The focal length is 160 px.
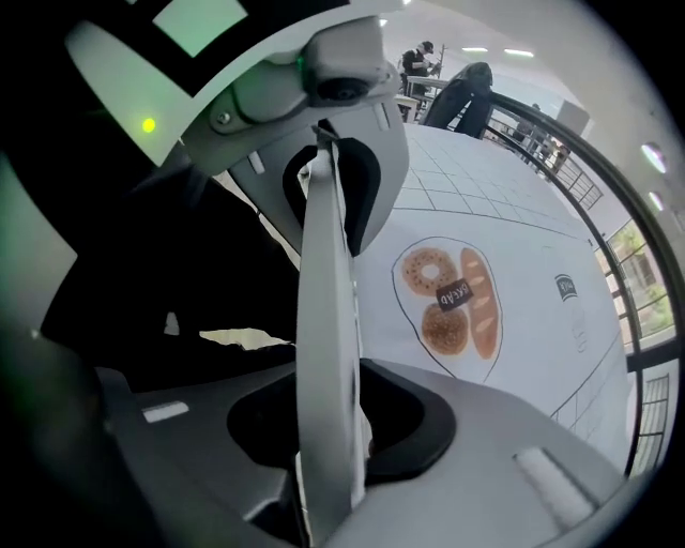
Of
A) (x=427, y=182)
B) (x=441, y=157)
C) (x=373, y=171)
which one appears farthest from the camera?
(x=441, y=157)

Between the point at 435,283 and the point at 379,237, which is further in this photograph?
the point at 379,237

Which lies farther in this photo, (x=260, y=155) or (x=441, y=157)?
(x=441, y=157)

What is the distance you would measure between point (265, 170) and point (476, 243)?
24.0 cm

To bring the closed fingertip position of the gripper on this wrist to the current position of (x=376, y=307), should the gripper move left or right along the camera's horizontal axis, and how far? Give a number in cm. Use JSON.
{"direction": "right", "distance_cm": 3.8}

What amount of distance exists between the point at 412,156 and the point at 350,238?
31.3 cm

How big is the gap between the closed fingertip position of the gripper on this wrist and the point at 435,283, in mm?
122

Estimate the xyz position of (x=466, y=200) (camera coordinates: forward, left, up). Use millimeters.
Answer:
(214, -203, 126)

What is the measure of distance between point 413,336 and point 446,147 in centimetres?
50.4

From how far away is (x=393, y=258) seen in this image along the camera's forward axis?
0.170 meters

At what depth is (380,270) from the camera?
164 millimetres

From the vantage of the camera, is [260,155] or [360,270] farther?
[360,270]

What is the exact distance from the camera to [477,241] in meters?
0.176

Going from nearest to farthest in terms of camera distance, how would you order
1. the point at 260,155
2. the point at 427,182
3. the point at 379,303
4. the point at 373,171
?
the point at 260,155 < the point at 373,171 < the point at 379,303 < the point at 427,182

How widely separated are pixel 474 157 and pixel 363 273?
484mm

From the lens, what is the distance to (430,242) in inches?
6.98

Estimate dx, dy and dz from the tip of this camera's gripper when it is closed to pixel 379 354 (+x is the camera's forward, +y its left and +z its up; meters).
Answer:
(0.021, -0.038, -0.013)

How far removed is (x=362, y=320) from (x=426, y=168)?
1.023 feet

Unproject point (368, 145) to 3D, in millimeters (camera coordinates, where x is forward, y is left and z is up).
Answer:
(70, -14, 69)

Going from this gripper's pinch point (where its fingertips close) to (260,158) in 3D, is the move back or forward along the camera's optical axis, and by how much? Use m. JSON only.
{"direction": "back", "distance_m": 0.041}

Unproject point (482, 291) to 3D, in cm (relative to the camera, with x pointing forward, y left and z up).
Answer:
(14.6, -15.4, -1.7)

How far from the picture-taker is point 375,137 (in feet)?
0.221

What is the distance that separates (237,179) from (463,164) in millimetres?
451

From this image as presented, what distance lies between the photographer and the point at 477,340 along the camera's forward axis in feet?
0.405

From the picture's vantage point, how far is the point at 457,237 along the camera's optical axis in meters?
0.180

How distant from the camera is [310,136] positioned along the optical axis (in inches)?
2.55

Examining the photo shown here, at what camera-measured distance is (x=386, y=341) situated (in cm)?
13.2
